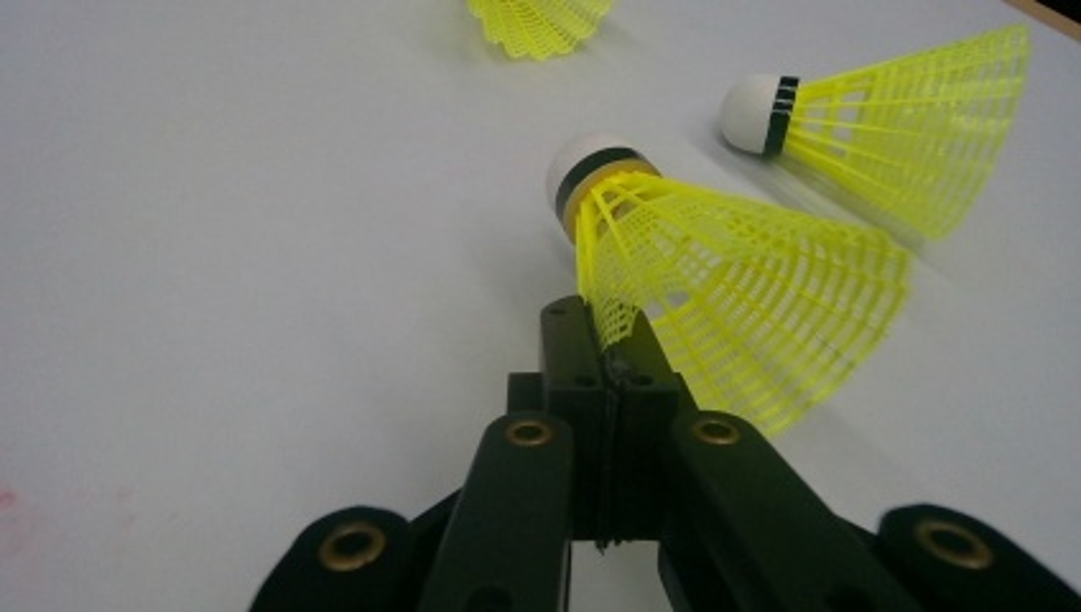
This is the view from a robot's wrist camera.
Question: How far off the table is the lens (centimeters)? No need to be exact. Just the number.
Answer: 13

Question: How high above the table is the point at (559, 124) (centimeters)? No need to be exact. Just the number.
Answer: 0

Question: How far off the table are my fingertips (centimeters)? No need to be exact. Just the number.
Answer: 3

